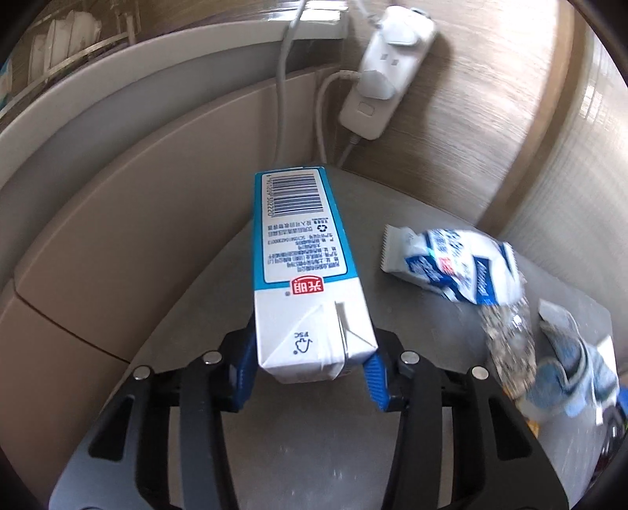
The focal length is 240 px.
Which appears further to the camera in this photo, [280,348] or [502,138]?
[502,138]

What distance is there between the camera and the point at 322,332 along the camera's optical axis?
8.0 centimetres

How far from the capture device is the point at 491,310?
0.491 ft

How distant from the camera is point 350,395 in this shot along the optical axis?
121 mm

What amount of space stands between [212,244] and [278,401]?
0.122 meters

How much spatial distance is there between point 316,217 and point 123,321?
0.135 meters

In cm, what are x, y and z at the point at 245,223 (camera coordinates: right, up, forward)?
(-5.5, 2.8, 20.1)

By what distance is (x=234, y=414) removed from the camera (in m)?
0.111

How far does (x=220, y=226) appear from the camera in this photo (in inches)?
6.93

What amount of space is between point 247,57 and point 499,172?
0.933 feet

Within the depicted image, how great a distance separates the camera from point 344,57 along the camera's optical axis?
0.196 meters

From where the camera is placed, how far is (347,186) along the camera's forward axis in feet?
0.744

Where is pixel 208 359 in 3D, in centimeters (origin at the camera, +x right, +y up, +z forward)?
(-3.5, -3.6, 7.3)

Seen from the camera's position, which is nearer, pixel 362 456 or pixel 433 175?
pixel 362 456

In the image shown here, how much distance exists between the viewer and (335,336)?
0.261 feet

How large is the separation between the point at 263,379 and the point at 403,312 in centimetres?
9.9

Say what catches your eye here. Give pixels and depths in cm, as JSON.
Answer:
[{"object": "counter", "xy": [314, 445], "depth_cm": 10.3}, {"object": "milk carton", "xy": [309, 282], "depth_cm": 9.2}]

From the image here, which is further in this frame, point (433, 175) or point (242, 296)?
point (433, 175)
